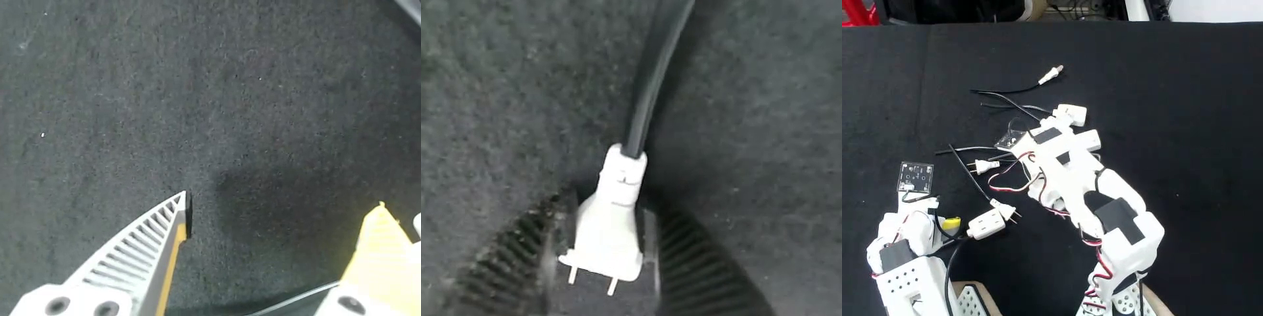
the surface at column 428, row 199 depth (from camera)	5.0 inches
estimated depth of the surface at column 441, row 165	4.6 inches
the surface at column 483, row 281 z distance from camera	3.6 inches
range to the surface at column 804, row 203	4.4 inches
the surface at column 711, row 48 z distance from camera	3.4 inches
